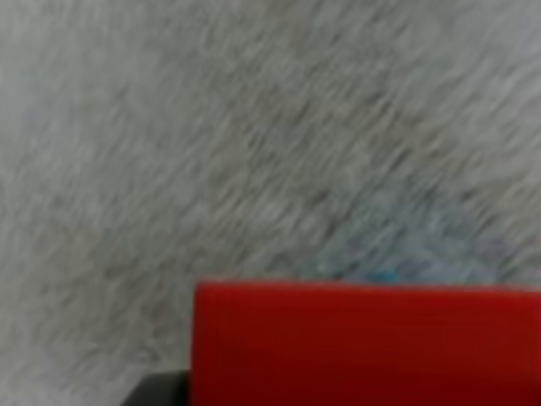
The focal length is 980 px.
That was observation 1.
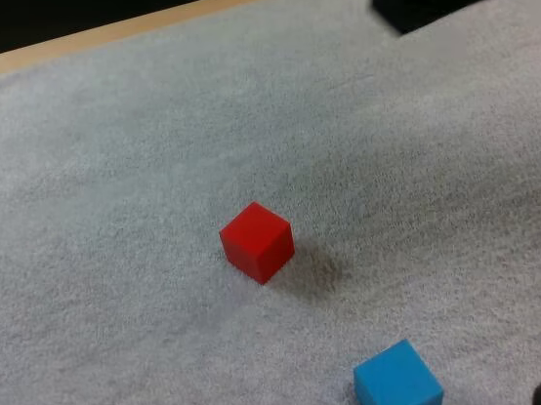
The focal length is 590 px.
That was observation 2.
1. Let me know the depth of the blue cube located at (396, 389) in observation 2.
Around 32.9 centimeters.
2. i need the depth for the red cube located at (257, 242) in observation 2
Depth: 39.9 centimeters.
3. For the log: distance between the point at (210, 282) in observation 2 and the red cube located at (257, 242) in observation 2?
The distance is about 5.3 centimeters.
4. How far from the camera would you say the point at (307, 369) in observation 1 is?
It's roughly 11.2 centimeters from the lens.
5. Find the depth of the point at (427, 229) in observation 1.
The camera is 23.9 centimeters from the point at (427, 229) in observation 1.
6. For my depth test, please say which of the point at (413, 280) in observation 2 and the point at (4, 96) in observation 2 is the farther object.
Looks like the point at (4, 96) in observation 2.
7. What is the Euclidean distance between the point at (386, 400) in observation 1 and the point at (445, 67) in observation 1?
approx 14.5 centimeters
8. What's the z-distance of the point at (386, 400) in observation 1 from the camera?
It's 11.1 centimeters away.
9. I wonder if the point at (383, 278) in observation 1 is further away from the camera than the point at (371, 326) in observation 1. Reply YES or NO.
YES
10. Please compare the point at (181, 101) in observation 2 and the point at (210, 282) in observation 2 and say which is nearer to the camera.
Pretty sure it's the point at (210, 282) in observation 2.
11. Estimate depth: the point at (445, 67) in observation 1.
24.2 centimeters from the camera.
